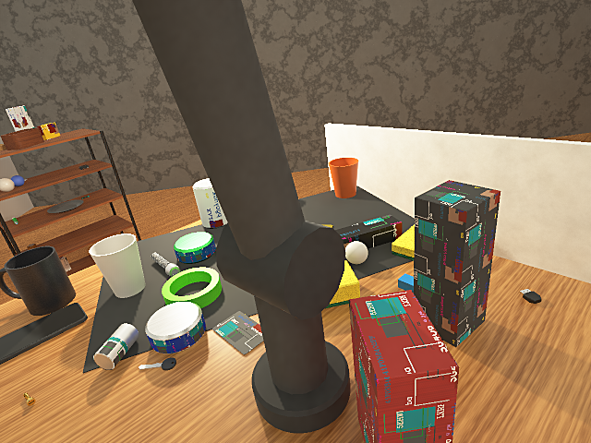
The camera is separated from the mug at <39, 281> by 26 inches.
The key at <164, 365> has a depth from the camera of 20 inches.
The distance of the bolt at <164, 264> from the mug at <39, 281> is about 8 inches.
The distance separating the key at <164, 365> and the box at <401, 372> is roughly 15 inches.
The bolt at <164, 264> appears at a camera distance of 29 inches.
